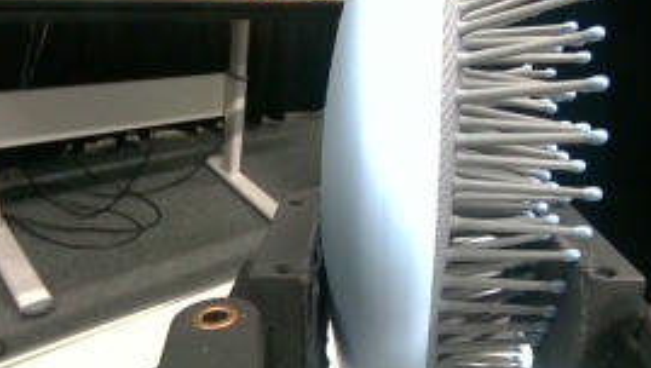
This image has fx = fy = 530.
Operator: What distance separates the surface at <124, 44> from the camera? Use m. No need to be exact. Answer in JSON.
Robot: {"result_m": 1.6}
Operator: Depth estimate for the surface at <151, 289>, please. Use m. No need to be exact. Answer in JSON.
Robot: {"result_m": 1.4}
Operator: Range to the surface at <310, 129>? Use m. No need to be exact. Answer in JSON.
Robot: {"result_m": 2.4}
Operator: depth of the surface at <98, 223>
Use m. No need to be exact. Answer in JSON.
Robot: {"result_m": 1.6}
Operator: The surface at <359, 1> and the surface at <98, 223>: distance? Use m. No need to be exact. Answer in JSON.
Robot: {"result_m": 1.7}
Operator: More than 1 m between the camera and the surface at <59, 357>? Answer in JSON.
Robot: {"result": false}
